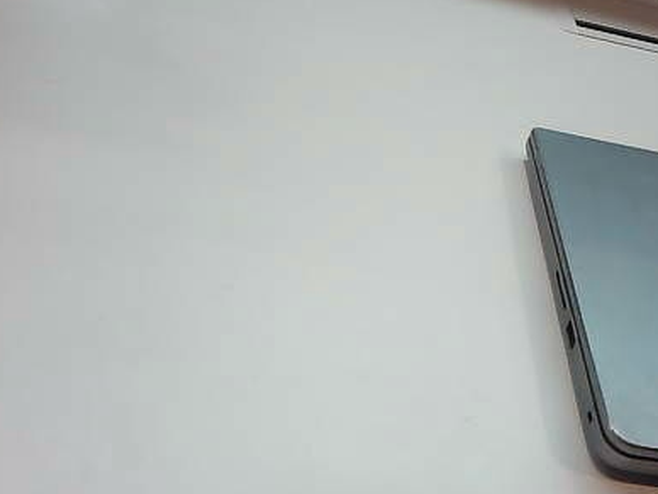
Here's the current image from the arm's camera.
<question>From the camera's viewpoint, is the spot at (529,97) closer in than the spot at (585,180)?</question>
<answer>No</answer>
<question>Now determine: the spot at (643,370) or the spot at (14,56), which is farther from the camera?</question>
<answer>The spot at (14,56)</answer>
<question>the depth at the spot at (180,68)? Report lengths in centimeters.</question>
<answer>45.4 cm</answer>
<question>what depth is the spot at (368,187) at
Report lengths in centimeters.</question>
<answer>39.6 cm</answer>
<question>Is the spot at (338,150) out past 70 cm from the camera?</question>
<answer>No</answer>
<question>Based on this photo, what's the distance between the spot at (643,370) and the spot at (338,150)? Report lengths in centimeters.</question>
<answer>20.0 cm</answer>
